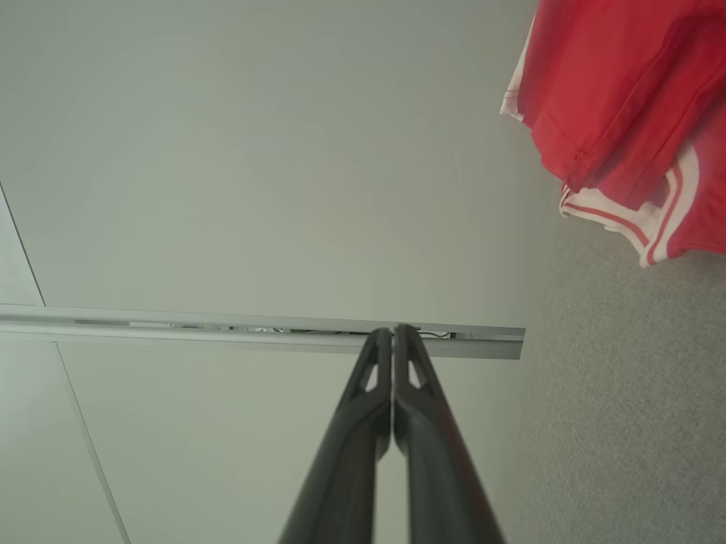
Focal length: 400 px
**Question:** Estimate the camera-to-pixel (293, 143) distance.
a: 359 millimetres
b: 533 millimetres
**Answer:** b

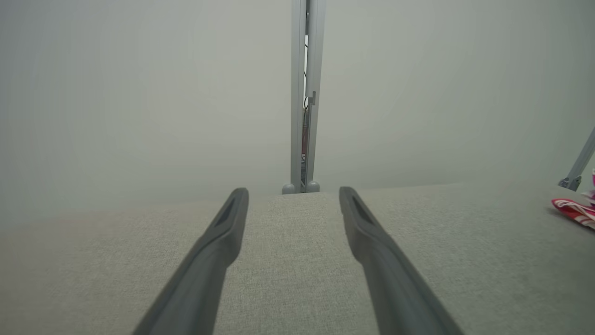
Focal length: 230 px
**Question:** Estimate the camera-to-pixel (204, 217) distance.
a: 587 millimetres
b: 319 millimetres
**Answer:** b

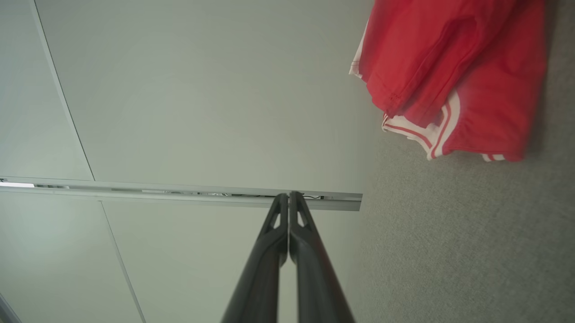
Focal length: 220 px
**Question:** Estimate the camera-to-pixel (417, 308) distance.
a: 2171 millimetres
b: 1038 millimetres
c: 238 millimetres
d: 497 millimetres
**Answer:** c

